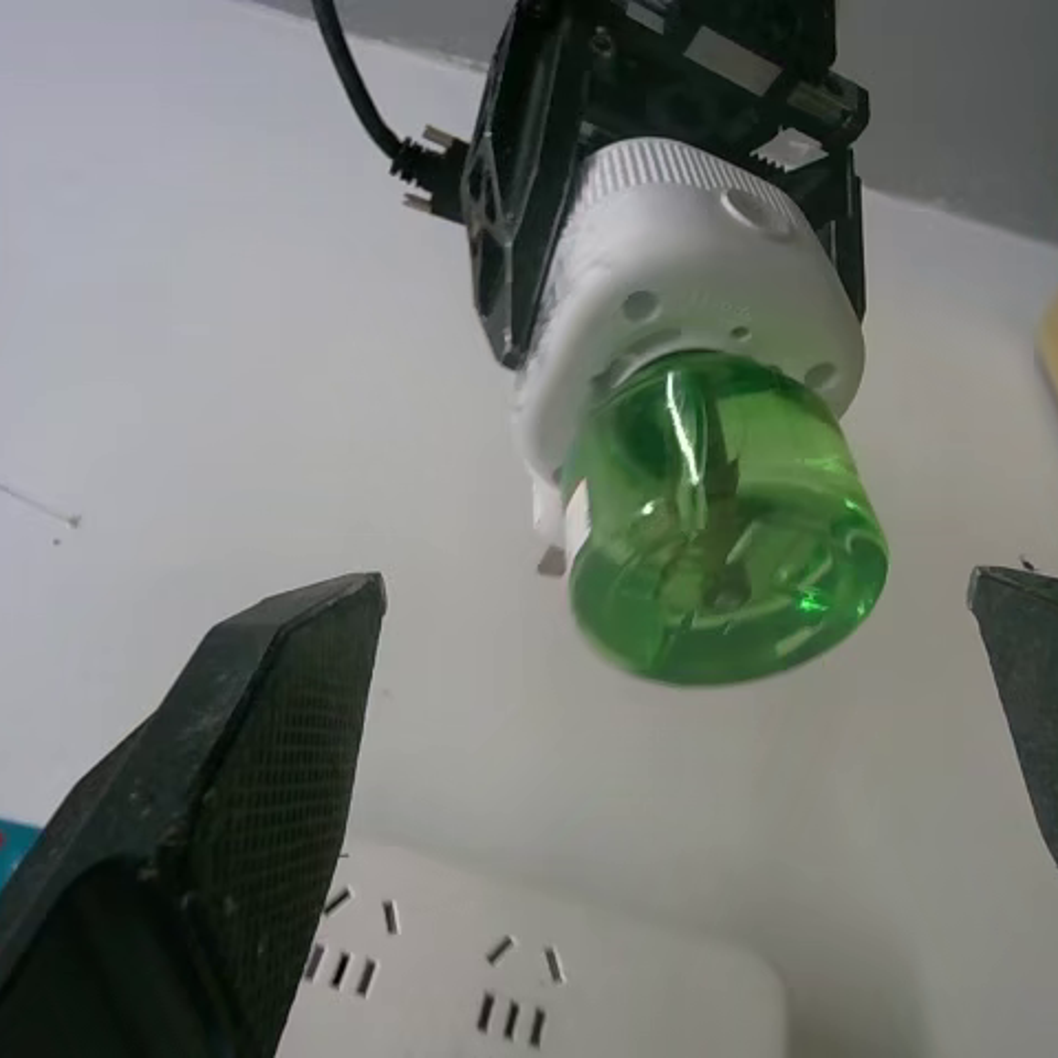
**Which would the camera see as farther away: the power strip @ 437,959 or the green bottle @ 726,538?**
The power strip.

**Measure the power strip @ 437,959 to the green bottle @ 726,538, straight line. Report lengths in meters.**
Around 0.148 m.

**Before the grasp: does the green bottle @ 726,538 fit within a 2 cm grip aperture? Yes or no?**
No.

